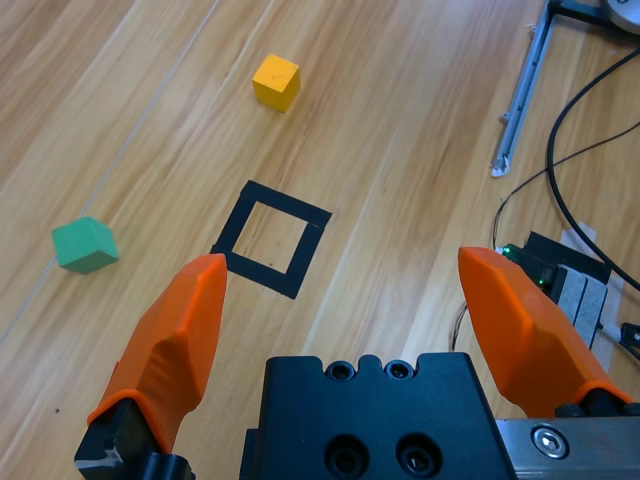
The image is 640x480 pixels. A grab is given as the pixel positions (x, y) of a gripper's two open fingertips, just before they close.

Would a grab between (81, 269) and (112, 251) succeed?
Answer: No

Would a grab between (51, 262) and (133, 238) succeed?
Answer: Yes

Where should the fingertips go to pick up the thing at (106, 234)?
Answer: [[78, 290], [105, 210]]

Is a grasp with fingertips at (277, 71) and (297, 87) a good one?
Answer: No

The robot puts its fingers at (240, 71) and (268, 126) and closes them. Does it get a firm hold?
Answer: No

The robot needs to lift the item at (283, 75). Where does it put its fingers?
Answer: [[245, 84], [302, 112]]

